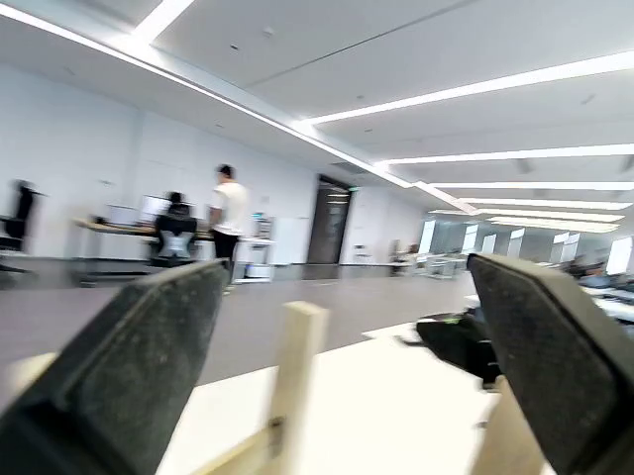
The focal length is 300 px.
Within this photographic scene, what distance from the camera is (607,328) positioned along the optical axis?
65 millimetres

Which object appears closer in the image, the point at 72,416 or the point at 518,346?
the point at 72,416

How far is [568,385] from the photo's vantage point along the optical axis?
0.226ft

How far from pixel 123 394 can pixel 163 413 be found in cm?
1.4

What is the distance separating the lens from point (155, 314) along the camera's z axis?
0.234ft

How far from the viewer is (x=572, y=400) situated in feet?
0.225

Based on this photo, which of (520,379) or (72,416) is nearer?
(72,416)

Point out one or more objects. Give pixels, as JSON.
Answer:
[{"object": "stool leg", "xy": [297, 376]}]

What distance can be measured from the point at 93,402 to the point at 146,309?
0.79 inches

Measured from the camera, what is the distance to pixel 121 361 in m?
0.067

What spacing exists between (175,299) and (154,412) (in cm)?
2.8

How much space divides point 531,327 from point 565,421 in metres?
0.022

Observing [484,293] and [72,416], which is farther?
[484,293]

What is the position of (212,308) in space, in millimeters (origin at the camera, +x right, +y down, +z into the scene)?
(-40, 18, 96)

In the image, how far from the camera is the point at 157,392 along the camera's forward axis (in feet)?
0.244

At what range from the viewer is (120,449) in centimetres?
6.7

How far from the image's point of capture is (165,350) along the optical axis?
7.5 cm

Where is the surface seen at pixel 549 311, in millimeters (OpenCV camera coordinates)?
(49, 13, 69)
